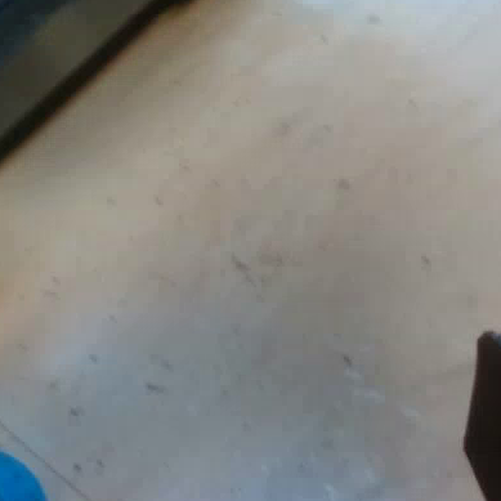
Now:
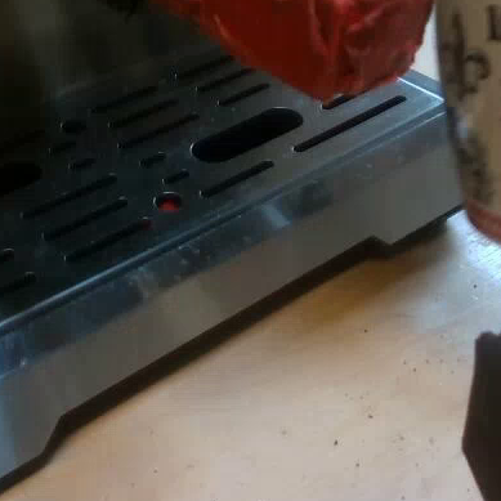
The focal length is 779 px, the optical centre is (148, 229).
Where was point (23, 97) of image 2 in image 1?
out of view
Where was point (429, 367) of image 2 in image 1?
[237, 108]
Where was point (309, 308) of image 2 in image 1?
[121, 70]
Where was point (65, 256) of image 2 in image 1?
out of view
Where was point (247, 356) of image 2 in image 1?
[67, 132]
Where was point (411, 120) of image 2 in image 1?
out of view
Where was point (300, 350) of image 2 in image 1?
[117, 116]
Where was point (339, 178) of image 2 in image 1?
out of view
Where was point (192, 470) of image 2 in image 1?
[29, 254]
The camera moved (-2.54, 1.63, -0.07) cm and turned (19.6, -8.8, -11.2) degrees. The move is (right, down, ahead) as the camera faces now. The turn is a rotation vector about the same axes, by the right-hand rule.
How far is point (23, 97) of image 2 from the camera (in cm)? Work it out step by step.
Same point in image 1: out of view, so can't triangulate
Estimated depth ≈ 34.6 cm
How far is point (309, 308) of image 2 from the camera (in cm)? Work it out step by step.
Same point in image 1: (121, 70)
Lens distortion: small
With the camera's turn undone = (121, 70) rotated by (-19.6, 8.8, 11.2) degrees = (246, 348)
Shift in x = 246 − 309 = -63 px
Pixels from centre = 246 − 148 = 98 px
Depth = (focal length × move right − pixels from centre × move ahead) ÷ shift = (779 × (-2.54) − 98 × (-0.07)) ÷ (-63) = (-1978.66 − (-6.86)) ÷ (-63) = -1971.8 ÷ (-63) = 31.3 cm
